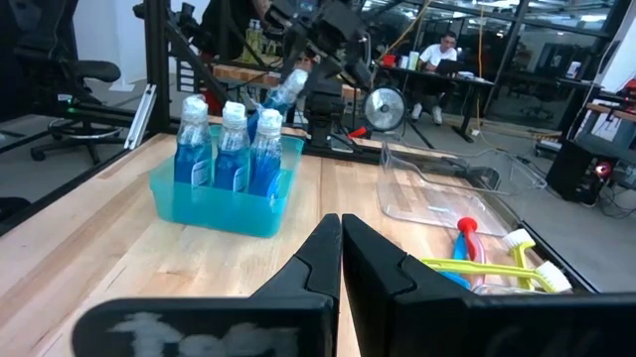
Prompt: Pixel (363, 168) is it farther from camera than the bottle near (280, 98)?
Response: Yes.

Prompt: Estimate the distance between the camera and pixel (497, 37). Measure in cm.
Response: The depth is 397.0 centimetres.

Prompt: Which has the lower depth value, pixel (479, 214) or pixel (563, 168)?
Response: Pixel (479, 214) is closer to the camera.

Prompt: How far back from the lens is pixel (387, 214) in cm?
Response: The camera is 55.8 centimetres from pixel (387, 214).

Prompt: Please compute the straight-line distance between pixel (407, 302) and the bottle near (280, 98). Measure in cm.
Response: ~44.4 centimetres

